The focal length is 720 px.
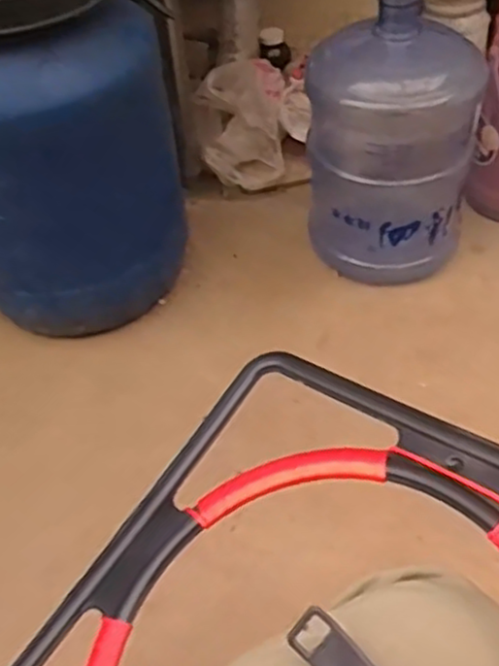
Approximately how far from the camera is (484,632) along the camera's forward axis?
41.1cm

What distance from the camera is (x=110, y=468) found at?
42.71 inches

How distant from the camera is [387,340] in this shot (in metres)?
1.073

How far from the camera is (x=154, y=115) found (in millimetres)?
1004

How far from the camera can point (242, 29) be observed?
4.440 feet

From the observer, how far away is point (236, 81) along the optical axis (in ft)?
4.201

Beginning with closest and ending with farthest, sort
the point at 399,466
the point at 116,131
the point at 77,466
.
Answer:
the point at 399,466, the point at 116,131, the point at 77,466

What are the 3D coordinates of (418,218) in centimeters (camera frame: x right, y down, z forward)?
(25.2, -17.0, 105.2)

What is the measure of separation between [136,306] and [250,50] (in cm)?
61.3

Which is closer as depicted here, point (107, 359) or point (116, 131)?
point (116, 131)

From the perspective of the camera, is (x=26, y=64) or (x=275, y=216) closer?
(x=26, y=64)

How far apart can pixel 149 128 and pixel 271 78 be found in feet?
1.246

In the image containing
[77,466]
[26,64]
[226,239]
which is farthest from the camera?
[226,239]

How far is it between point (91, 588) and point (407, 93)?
74.8 cm

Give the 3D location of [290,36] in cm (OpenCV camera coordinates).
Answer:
(8.8, -62.9, 146.0)

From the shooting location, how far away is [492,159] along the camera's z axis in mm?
1170

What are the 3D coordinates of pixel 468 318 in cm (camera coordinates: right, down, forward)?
(34.1, -2.3, 112.1)

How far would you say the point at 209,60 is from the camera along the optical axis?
1523mm

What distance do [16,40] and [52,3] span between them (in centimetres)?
10.3

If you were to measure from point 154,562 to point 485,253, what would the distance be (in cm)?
91.7

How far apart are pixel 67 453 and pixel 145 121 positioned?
0.501 meters

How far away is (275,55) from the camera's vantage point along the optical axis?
56.87 inches

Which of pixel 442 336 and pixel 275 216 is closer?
pixel 442 336
